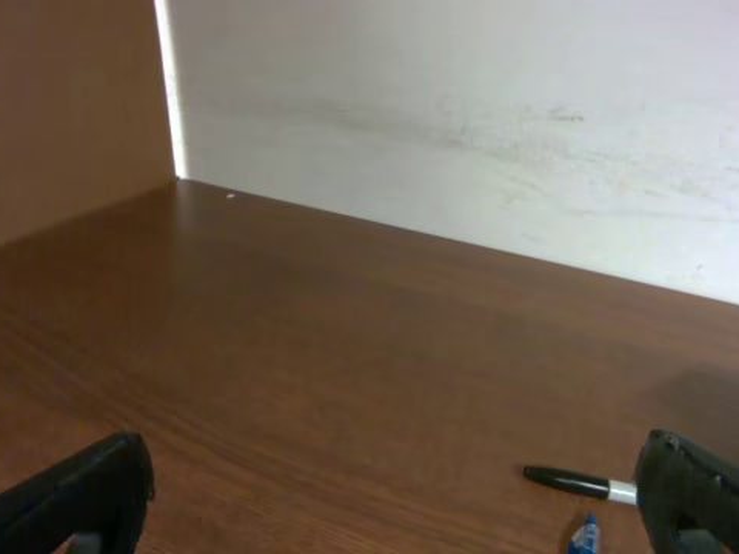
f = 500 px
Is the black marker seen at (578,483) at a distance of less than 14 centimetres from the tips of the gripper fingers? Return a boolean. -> False
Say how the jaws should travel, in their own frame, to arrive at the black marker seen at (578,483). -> Right 11.1 centimetres, then down 17.9 centimetres, then forward 15.1 centimetres
